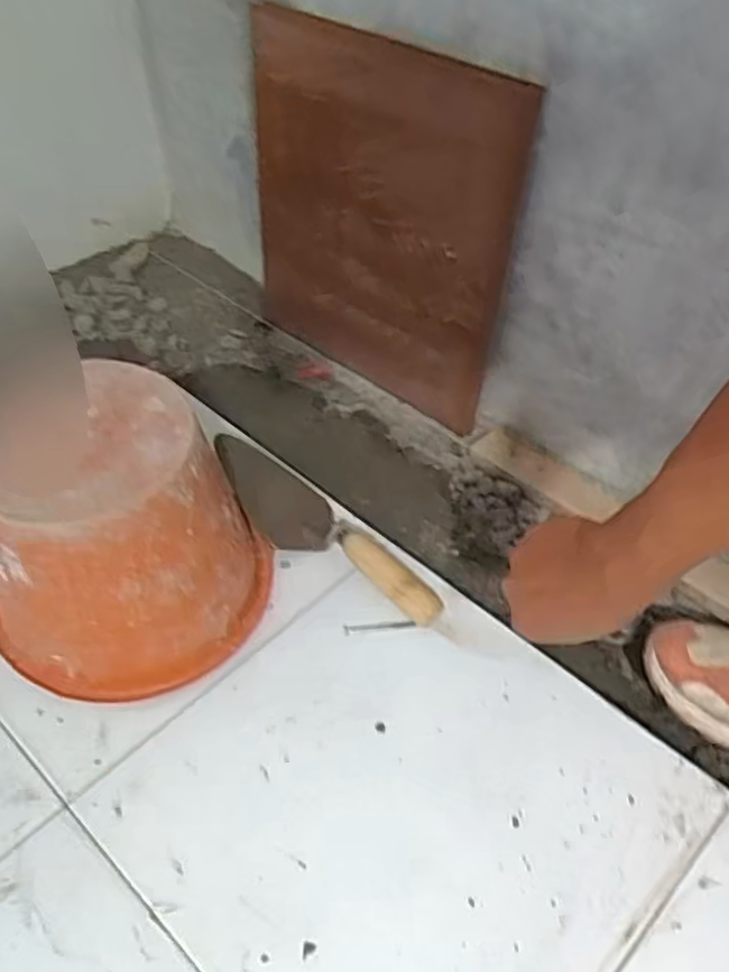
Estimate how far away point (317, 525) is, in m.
0.743
